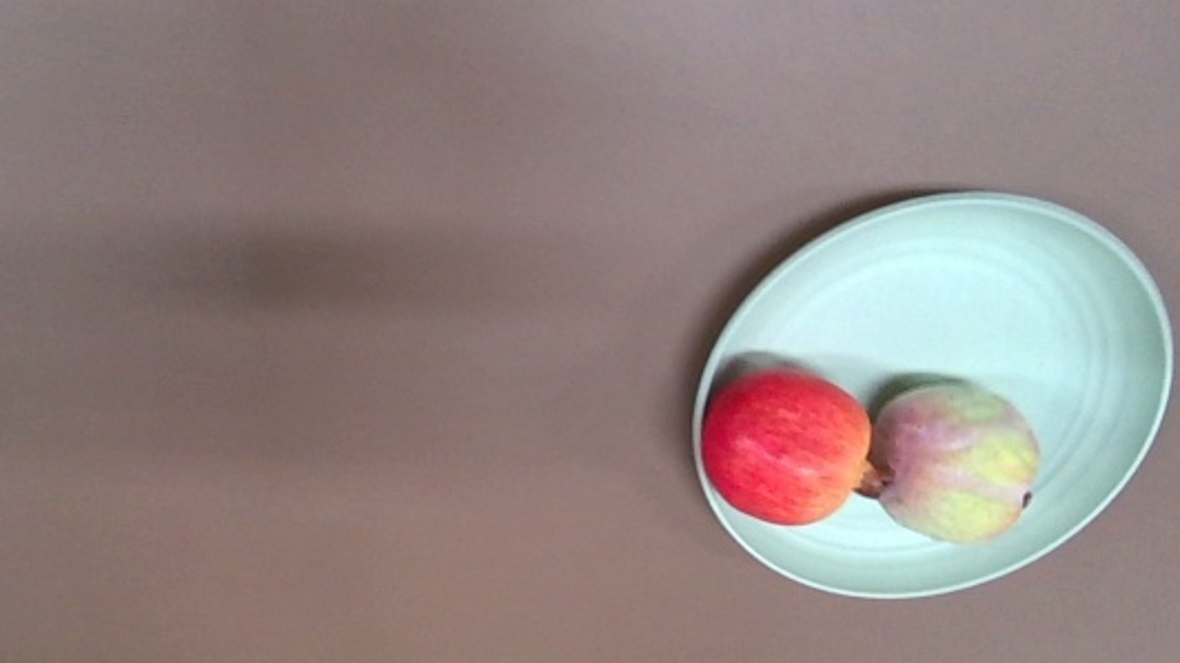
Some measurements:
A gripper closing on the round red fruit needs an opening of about 0.076 m.
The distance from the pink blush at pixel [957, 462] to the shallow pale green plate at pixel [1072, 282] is 0.112 m.
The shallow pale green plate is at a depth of 0.413 m.
